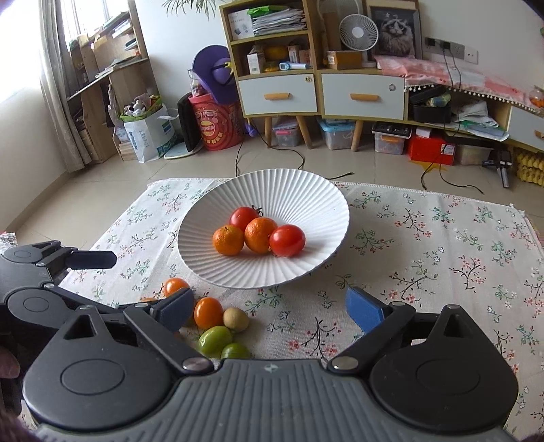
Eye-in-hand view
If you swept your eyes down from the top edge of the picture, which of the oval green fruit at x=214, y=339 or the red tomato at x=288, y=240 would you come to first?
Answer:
the red tomato
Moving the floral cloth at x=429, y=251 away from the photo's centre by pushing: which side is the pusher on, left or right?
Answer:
left
